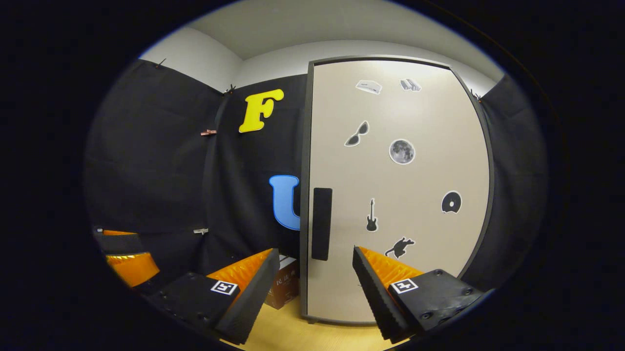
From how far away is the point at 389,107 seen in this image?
9.15 inches

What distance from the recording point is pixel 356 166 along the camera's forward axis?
257 mm

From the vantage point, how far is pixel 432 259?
192 mm

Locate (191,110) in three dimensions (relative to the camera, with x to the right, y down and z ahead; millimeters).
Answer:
(-666, -424, 580)

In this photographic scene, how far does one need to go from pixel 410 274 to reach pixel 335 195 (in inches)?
7.89

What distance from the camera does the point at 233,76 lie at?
84.7 centimetres

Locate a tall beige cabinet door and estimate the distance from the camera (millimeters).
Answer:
[395, 185], 231 millimeters

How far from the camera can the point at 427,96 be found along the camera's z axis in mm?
201

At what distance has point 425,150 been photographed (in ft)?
0.691

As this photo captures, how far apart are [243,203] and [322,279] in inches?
21.51

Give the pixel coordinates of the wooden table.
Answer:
(293,331)

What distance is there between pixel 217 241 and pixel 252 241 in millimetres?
231

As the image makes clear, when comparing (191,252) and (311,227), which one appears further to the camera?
(191,252)

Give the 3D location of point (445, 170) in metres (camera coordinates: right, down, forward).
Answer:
(0.223, -0.017, 0.196)

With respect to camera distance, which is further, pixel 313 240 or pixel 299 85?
pixel 299 85

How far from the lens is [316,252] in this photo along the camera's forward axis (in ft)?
0.894

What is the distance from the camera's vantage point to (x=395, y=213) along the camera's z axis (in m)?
0.230

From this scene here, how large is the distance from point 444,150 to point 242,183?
2.469ft

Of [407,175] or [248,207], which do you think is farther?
[248,207]
